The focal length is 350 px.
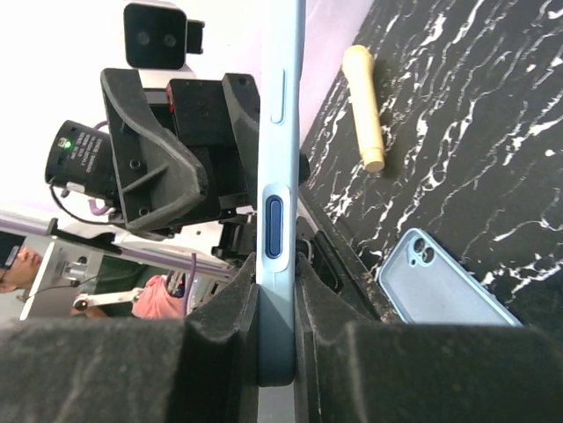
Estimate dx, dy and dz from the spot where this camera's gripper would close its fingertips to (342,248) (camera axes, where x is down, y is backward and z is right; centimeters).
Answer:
(2.8, -33.5, 8.6)

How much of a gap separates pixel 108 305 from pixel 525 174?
62.15 inches

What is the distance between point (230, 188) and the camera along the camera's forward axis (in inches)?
9.74

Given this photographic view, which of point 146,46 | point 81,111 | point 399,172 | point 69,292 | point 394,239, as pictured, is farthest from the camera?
point 69,292

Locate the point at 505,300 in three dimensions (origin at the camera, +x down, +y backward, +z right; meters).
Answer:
(0.067, -0.265, 0.174)

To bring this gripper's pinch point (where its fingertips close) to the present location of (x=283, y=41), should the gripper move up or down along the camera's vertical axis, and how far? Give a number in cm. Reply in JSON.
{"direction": "up", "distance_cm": 7.4}

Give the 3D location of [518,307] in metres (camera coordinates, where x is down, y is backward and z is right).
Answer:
(0.069, -0.255, 0.177)

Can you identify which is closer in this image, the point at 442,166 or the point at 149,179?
the point at 149,179

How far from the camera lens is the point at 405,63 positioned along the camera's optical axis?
481 mm

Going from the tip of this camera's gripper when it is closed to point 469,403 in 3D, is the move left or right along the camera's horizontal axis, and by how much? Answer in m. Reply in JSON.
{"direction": "right", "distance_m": 0.018}

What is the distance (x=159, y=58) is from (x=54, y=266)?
0.82m

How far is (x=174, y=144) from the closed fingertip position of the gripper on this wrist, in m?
0.08

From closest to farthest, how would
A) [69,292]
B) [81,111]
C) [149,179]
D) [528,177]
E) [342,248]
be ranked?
[149,179]
[528,177]
[342,248]
[81,111]
[69,292]

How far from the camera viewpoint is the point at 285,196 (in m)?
0.11

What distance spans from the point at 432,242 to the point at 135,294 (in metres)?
1.36

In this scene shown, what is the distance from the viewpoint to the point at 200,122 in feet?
0.78

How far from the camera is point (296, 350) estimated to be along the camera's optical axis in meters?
0.10

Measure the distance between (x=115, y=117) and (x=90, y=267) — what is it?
2.765 feet

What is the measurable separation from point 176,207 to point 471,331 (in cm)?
15.0

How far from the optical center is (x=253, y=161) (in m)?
0.22

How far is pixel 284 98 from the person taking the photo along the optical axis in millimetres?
107

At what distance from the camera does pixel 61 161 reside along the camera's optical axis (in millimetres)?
262

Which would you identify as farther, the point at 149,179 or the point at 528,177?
the point at 528,177

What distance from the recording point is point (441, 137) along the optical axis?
0.38m

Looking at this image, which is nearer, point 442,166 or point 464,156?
point 464,156

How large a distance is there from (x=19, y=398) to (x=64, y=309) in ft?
3.60

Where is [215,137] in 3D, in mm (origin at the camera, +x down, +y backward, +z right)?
(-54, -241, -46)
